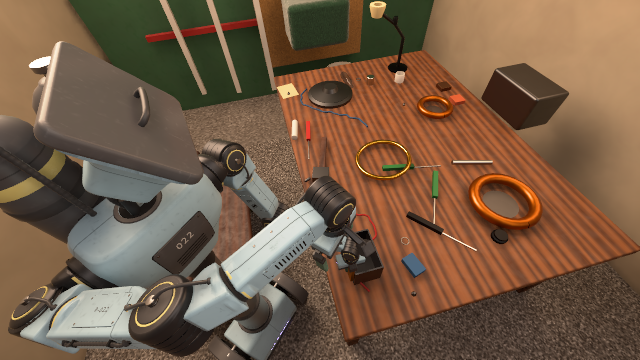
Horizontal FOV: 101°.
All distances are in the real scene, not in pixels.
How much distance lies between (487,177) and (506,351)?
1114 millimetres

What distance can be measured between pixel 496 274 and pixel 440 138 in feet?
2.833

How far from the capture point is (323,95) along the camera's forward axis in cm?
196.3

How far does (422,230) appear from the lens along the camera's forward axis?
1294 millimetres

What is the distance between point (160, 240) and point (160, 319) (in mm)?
257

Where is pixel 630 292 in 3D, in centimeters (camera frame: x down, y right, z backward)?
(76.0, 209.8, -178.4)

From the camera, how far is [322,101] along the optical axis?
1934 millimetres

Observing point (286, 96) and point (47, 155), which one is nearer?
point (47, 155)

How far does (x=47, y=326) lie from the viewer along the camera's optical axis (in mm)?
449

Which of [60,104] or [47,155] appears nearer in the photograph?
[60,104]

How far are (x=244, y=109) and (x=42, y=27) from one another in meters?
1.749

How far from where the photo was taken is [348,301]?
1.109 meters

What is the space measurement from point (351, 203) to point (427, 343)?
1.689 m

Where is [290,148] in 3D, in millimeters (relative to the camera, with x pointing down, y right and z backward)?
(-335, -314, -2807)

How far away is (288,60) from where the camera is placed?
2967mm

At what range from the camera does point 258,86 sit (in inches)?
130.93

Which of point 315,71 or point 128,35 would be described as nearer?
point 315,71

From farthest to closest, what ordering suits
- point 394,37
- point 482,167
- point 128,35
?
point 394,37, point 128,35, point 482,167

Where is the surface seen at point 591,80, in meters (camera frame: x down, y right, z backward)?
(-0.663, 1.810, -1.760)

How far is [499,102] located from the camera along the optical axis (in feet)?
5.759

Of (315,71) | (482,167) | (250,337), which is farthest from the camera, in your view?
(315,71)

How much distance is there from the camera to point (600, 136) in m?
1.781

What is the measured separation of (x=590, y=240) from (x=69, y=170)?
1.917 m
